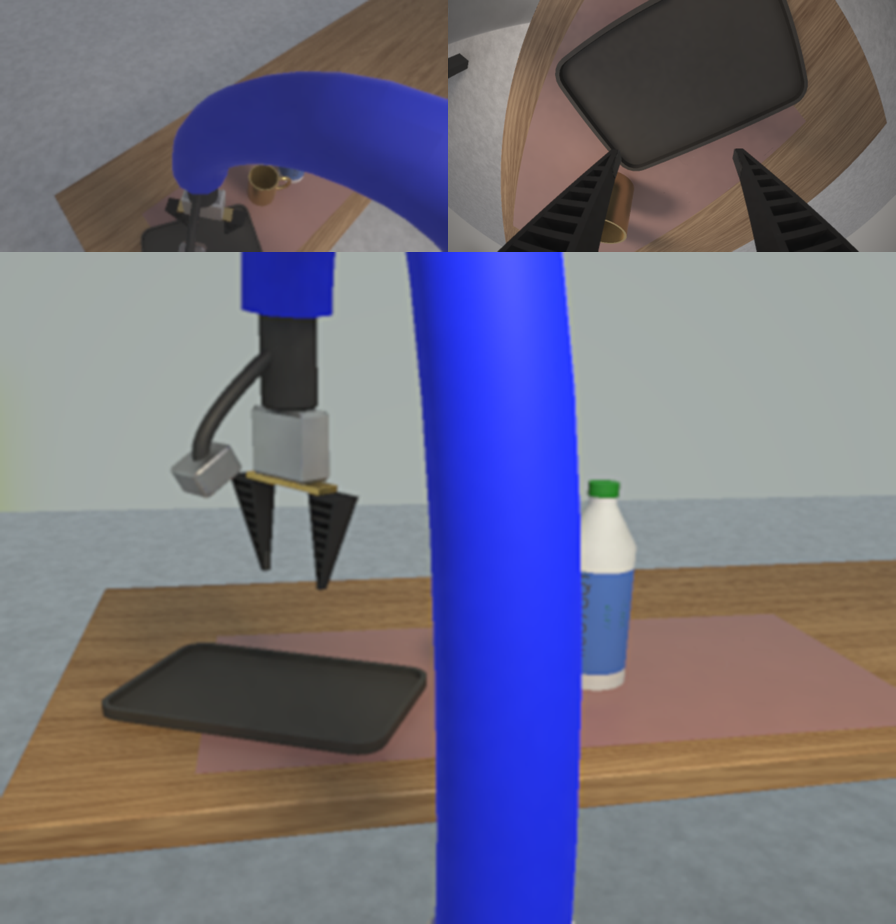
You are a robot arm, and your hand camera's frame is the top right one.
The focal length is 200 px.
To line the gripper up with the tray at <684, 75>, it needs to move 0.8 centimeters to the right.
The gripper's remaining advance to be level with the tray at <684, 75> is 11.1 centimeters.
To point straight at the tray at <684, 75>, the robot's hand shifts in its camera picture up.
